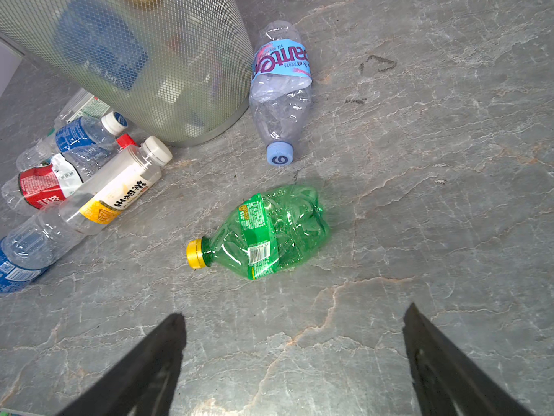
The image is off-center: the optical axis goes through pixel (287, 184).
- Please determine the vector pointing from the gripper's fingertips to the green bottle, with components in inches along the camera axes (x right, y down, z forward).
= (-0.9, 0.1, 7.1)
